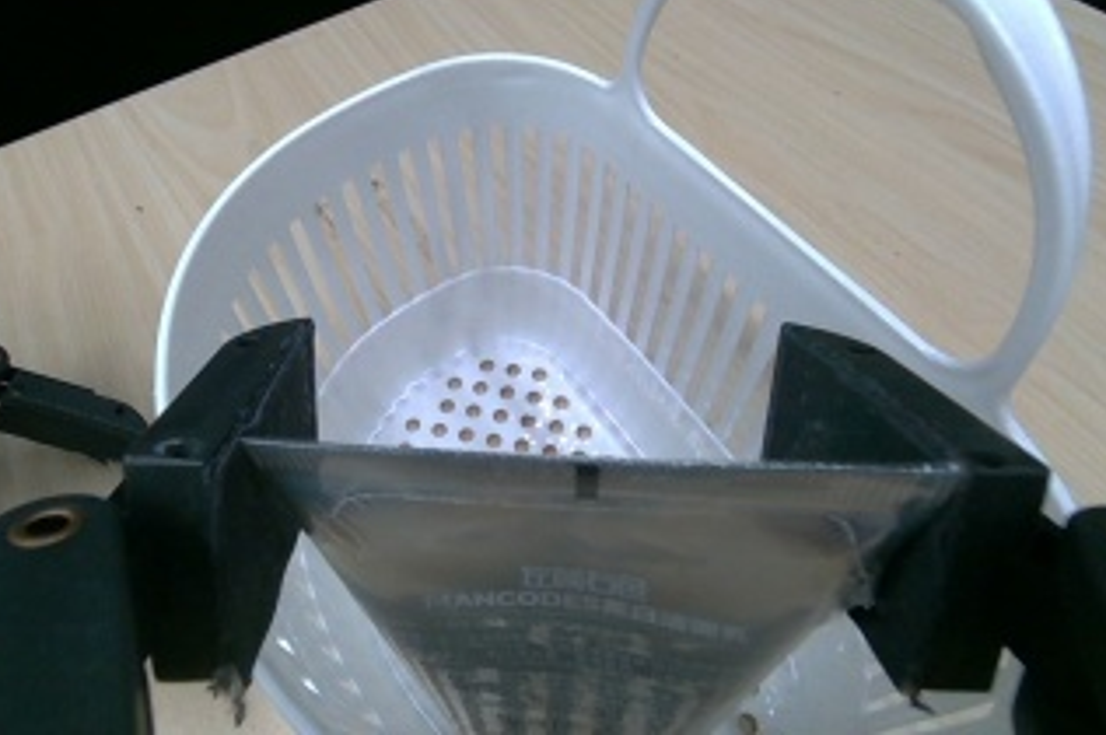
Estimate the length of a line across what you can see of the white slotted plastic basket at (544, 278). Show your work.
Physical size ≈ 13.8 cm
Edge pixels: (243, 176), (1090, 176)
Apparent size = 1090 - 243 = 847 px
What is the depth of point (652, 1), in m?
0.140
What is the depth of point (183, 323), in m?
0.140
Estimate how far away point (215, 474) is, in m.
0.066
